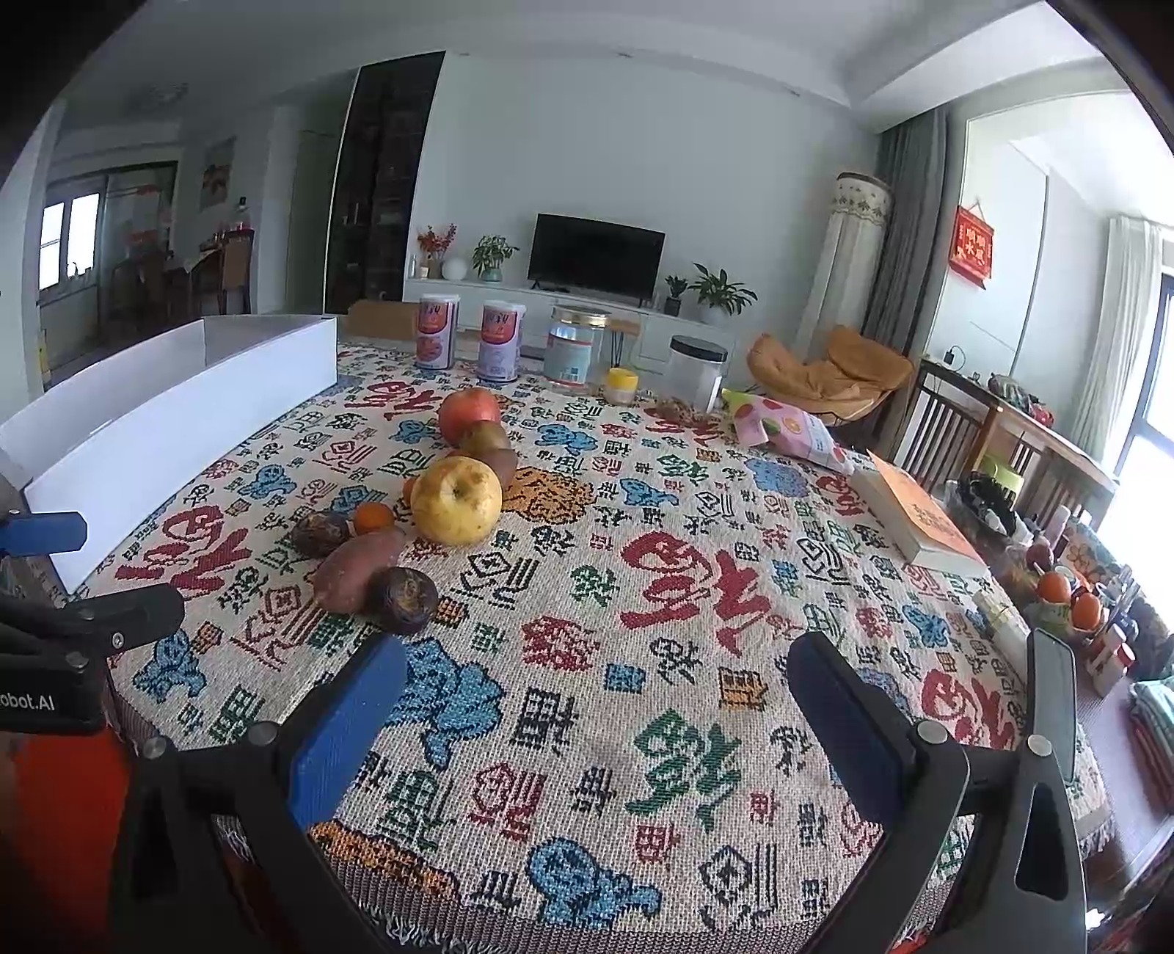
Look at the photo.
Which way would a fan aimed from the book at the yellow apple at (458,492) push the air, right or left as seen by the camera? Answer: left
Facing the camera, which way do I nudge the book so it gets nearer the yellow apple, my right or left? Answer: right
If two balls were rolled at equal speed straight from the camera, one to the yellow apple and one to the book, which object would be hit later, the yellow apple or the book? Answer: the book
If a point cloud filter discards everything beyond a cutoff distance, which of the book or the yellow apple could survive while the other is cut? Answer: the yellow apple
